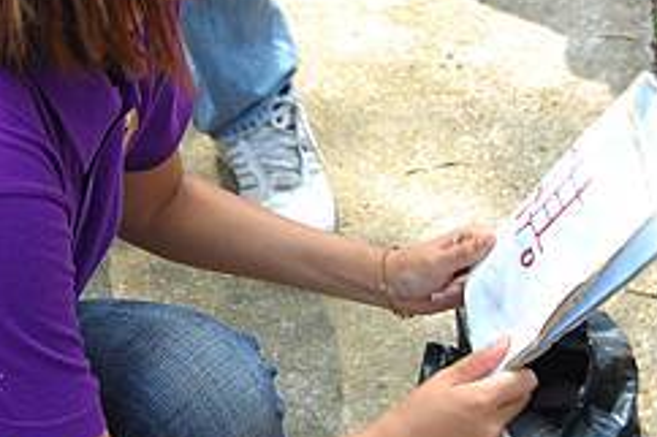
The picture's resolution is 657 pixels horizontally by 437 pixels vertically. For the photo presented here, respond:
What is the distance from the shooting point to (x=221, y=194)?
1981 millimetres

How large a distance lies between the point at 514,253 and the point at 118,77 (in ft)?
1.46

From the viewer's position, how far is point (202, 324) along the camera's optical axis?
185cm

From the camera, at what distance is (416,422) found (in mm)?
1593

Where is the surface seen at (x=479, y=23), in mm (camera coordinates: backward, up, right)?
(-3155, 357, 274)

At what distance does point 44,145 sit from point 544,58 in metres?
1.76

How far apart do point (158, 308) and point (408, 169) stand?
0.99 metres

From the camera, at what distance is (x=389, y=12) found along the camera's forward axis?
3189 mm

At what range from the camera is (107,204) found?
1642mm

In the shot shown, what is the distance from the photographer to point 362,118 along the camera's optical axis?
292 centimetres

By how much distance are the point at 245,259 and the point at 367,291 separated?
0.15 meters

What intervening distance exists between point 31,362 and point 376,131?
156cm

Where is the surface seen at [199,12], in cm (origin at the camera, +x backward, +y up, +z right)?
(-256, 31, -19)

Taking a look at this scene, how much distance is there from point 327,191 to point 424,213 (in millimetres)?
159

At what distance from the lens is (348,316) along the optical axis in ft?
8.27

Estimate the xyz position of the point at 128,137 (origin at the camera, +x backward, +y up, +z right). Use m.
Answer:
(-1.79, 0.08, -0.21)

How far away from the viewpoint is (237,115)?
2.68 metres

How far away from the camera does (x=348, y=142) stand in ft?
9.39
